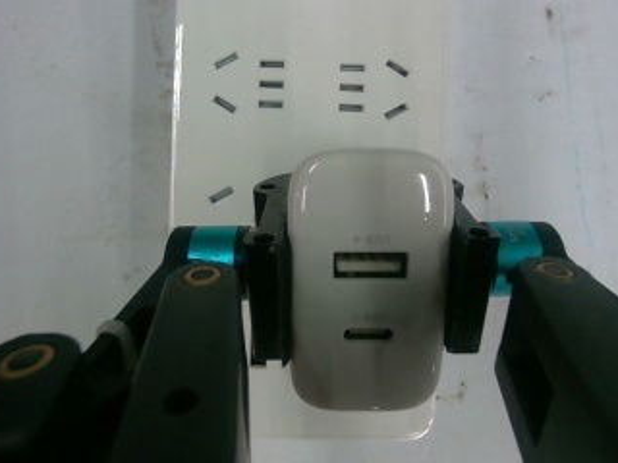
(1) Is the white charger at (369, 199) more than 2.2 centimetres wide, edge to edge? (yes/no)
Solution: Yes.
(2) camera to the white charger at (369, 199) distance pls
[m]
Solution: ~0.089 metres.
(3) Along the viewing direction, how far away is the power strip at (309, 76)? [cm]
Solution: ~13.1 centimetres.
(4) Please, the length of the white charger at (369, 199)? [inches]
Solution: ~2.3 inches.
